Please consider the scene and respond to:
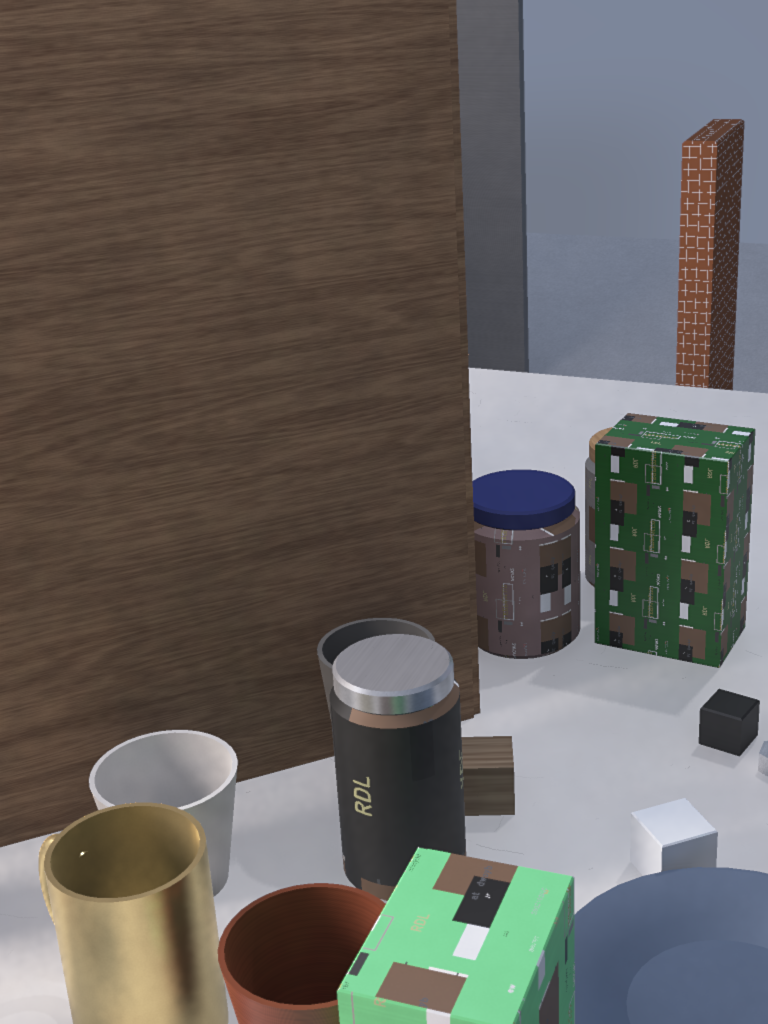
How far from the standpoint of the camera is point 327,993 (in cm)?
72.5

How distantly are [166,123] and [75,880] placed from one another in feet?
1.310

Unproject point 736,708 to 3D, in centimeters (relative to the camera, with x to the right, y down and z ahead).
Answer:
(22.9, 12.8, 94.4)

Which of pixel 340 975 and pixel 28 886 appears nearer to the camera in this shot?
pixel 340 975

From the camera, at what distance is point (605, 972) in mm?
756

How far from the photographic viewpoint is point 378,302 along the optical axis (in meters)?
0.864

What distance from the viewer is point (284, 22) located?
784mm

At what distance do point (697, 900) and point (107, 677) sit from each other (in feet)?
1.212

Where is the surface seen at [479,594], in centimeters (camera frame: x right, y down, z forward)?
(7.0, 6.0, 106.3)

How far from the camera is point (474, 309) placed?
3844mm

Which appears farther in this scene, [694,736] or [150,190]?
[694,736]

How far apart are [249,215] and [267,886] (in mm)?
387

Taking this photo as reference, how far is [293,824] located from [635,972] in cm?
24.1

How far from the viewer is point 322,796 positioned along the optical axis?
93.0 centimetres

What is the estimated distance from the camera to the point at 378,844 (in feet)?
2.658

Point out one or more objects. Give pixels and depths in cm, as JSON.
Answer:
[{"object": "cube", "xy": [729, 722], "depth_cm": 93.8}]

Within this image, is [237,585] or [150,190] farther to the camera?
[237,585]

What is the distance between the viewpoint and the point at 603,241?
5296mm
